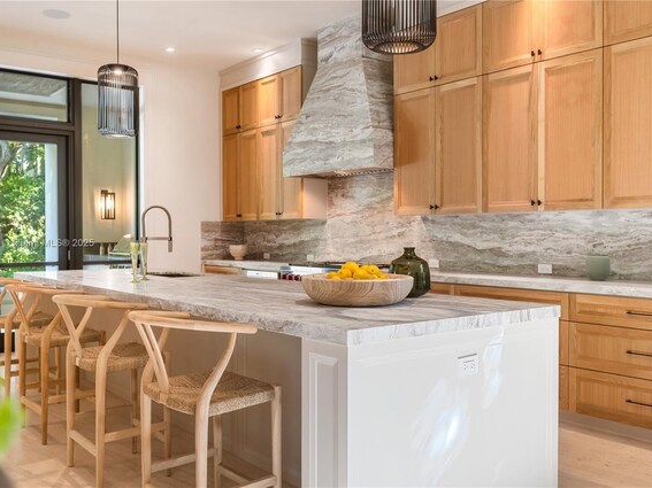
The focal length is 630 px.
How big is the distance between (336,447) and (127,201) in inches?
209

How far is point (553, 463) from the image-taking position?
8.43 feet

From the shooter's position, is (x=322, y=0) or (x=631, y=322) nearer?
(x=631, y=322)

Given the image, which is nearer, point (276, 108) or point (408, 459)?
point (408, 459)

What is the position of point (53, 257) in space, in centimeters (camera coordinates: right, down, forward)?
(-268, 14, 620)

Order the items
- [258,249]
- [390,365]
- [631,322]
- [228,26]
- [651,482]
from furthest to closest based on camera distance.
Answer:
[258,249] → [228,26] → [631,322] → [651,482] → [390,365]

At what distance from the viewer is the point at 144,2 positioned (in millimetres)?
4945

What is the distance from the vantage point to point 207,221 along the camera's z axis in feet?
23.2

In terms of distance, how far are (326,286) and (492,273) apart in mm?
2673

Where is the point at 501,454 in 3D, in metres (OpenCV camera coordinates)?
(0.65, 0.78, 2.37)

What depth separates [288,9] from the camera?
5171mm

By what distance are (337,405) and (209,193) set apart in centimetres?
541

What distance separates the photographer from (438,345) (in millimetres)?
2142

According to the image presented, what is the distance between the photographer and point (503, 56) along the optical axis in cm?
442

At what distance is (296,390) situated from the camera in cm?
266

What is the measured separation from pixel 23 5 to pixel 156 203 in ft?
7.51

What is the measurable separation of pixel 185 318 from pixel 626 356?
2.49 meters

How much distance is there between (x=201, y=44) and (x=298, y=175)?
62.8 inches

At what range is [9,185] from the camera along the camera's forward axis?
5.95 metres

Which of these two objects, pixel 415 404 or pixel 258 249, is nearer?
pixel 415 404

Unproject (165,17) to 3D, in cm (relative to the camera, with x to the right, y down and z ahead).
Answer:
(-135, -190, 529)

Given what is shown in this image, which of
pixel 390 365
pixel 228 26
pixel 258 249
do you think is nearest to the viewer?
pixel 390 365

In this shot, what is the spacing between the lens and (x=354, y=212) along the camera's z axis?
6092 millimetres
